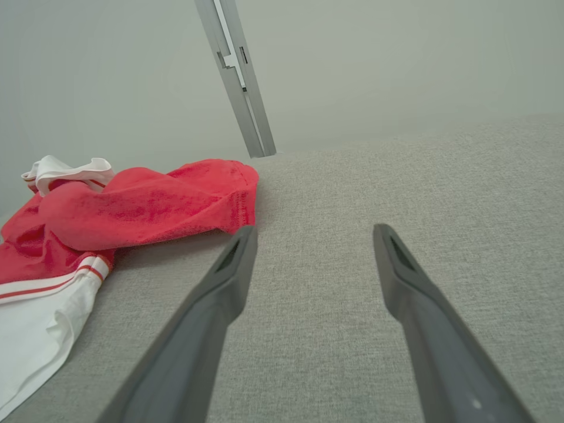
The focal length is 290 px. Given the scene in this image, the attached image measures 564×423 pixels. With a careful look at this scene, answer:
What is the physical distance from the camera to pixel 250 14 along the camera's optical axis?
609 millimetres

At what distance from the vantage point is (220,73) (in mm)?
685

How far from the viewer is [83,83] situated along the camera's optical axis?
73.6cm

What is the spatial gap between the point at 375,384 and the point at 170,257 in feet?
0.694

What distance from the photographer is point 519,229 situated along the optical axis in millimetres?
208

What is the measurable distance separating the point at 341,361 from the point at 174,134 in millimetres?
752

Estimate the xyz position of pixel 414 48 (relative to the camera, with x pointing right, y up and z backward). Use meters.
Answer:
(0.282, 0.347, -0.592)

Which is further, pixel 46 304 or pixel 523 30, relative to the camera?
pixel 523 30

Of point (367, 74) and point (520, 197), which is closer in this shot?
point (520, 197)

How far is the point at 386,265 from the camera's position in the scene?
0.090m

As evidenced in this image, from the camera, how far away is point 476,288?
18.1 centimetres

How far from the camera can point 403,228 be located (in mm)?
239

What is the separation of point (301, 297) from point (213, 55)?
25.09 inches

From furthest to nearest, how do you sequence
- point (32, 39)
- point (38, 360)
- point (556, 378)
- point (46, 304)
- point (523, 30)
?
point (32, 39) → point (523, 30) → point (46, 304) → point (38, 360) → point (556, 378)

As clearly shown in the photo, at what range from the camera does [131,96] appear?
2.431 feet

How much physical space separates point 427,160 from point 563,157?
13.1cm

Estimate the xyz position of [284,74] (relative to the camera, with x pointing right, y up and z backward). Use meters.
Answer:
(0.007, 0.314, -0.664)

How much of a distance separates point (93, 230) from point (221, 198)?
111mm

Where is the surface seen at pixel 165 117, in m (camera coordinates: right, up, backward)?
(-0.294, 0.239, -0.763)

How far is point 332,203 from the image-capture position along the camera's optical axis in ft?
0.956

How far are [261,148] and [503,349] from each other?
2.297 ft

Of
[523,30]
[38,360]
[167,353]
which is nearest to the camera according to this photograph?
[167,353]

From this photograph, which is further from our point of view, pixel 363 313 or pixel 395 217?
pixel 395 217
